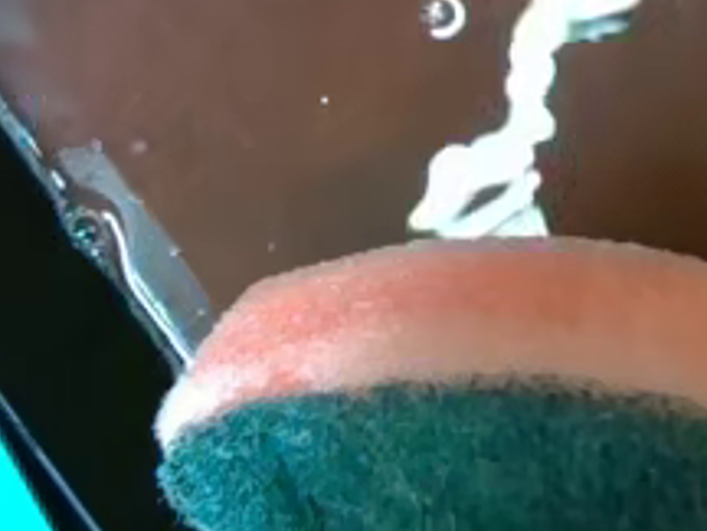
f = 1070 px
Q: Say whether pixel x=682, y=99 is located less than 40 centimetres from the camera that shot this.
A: yes
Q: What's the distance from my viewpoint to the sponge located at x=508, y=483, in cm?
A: It's about 7.8 centimetres away.
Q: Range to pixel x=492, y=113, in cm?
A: 17.8 centimetres, roughly.
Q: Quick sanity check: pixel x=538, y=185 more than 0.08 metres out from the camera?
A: yes
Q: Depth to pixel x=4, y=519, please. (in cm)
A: Looks like 22.2 centimetres.
